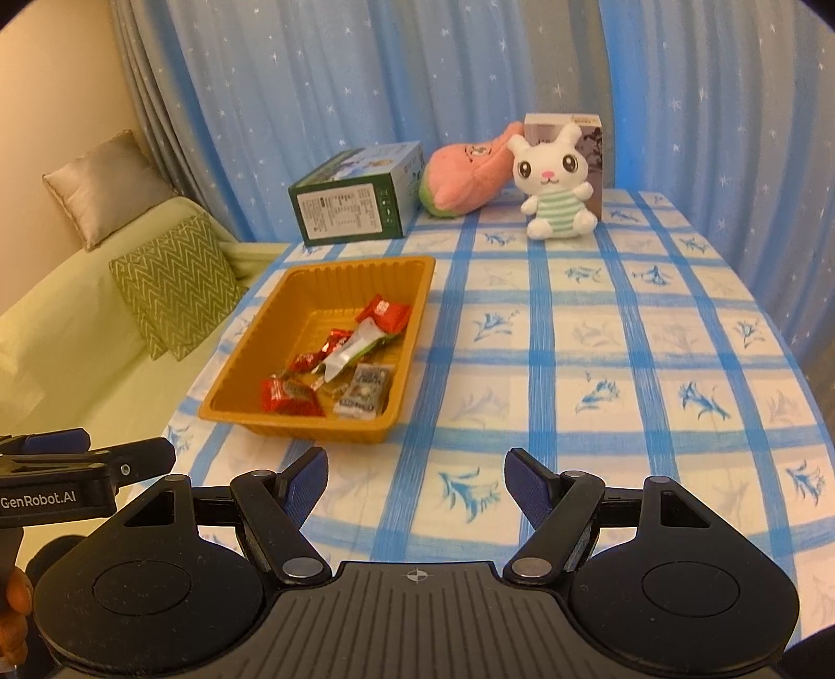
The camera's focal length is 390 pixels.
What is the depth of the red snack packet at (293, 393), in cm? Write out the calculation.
True size ≈ 6.0 cm
Edge pixels: (261, 391), (316, 396)
Size in the image = √((316 - 261)² + (396 - 391)²) = 55 px
Depth = focal length × true size / size in the image = 390 × 6.0 / 55 = 42.5 cm
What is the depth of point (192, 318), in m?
1.157
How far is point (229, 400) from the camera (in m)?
0.391
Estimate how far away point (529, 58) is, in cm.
59.9
